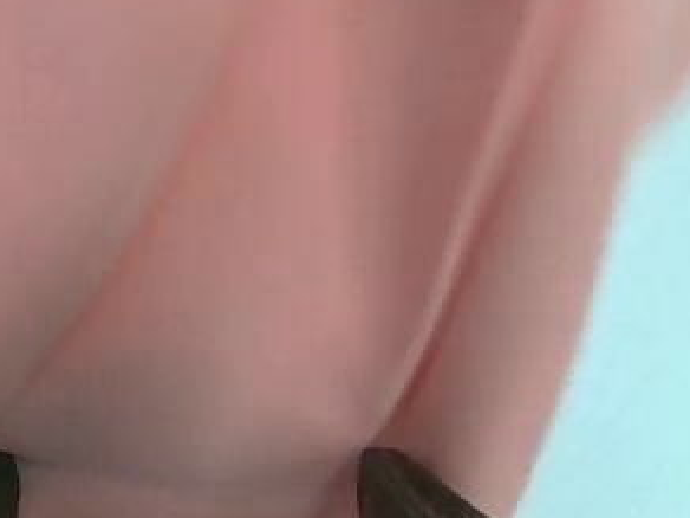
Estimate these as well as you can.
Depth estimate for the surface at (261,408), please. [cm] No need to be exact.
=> Looks like 14 centimetres.
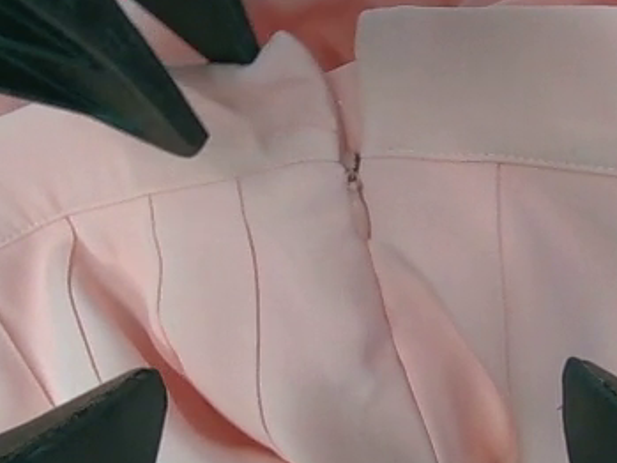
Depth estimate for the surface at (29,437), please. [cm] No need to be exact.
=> Looks like 11 centimetres.
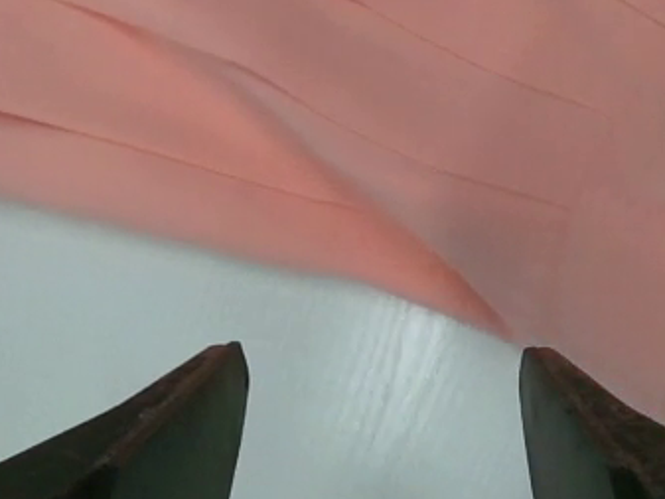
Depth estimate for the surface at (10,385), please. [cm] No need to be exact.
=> Looks like 33 centimetres.
